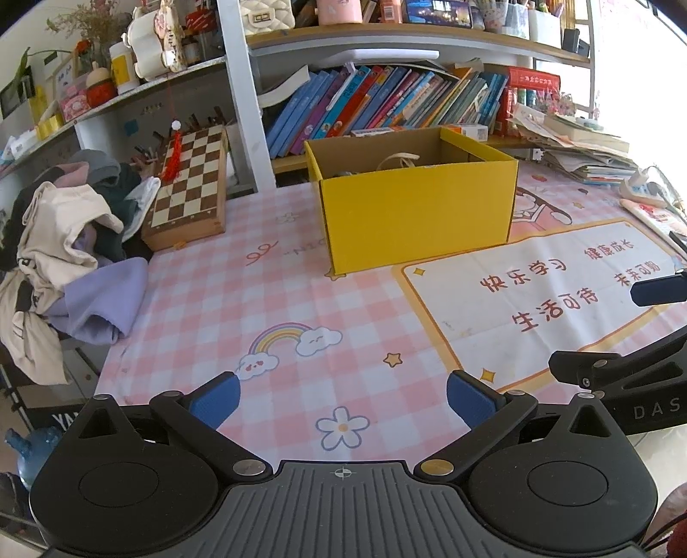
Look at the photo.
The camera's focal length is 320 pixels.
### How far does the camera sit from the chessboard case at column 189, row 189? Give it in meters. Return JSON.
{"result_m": 0.49}

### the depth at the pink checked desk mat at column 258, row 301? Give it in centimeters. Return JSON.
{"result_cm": 34}

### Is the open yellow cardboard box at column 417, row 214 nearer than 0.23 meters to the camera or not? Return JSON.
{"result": false}

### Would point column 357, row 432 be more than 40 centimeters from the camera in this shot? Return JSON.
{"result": false}

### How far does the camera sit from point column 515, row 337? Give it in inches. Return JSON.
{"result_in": 10}

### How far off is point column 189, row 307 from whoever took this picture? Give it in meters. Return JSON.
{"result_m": 0.34}

